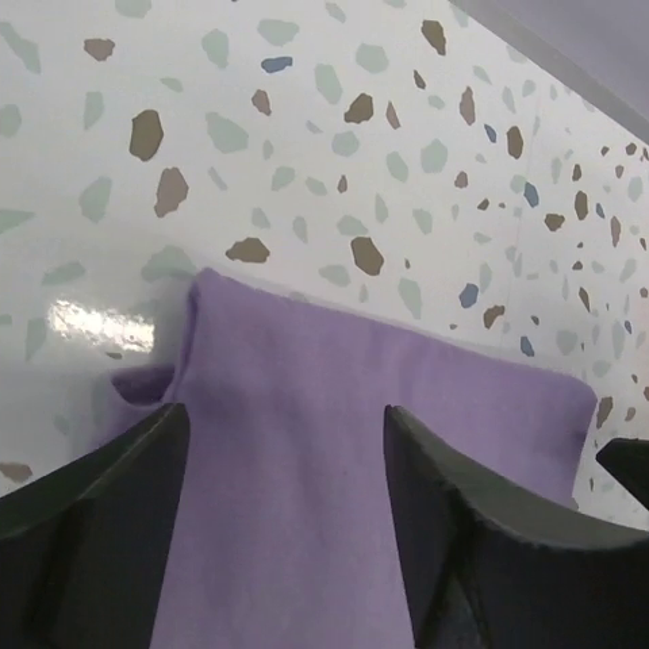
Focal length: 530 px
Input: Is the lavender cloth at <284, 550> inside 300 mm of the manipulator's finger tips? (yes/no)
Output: yes
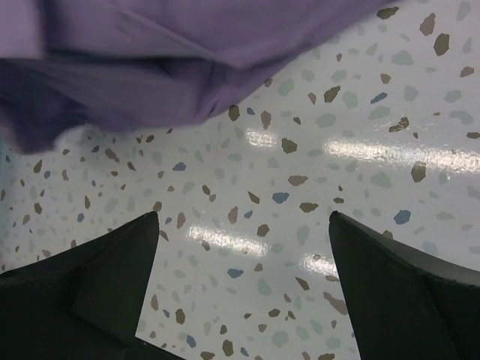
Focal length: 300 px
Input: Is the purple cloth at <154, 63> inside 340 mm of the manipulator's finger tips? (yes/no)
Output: yes
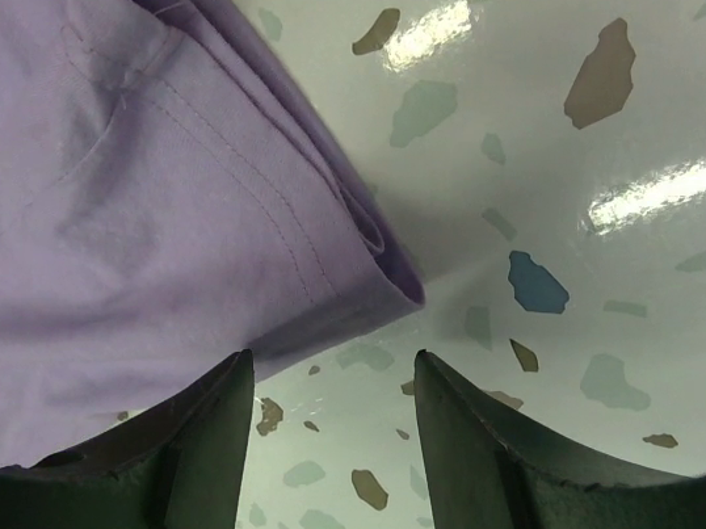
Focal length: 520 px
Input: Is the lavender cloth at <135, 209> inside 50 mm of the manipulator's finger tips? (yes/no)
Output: no
